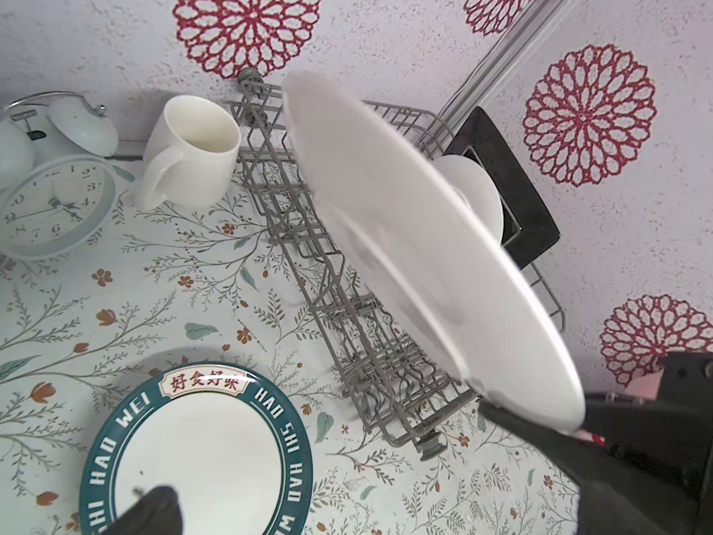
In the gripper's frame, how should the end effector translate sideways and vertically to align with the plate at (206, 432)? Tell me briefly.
It's 15.9cm left and 19.1cm down in the gripper's frame.
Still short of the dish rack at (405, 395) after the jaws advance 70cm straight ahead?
no
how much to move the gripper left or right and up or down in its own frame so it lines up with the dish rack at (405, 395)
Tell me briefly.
You'd move 1.7cm right and 27.5cm down.
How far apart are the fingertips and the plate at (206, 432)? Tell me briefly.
About 31.9cm straight-line.
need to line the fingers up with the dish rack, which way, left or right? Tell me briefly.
I'm going with right.
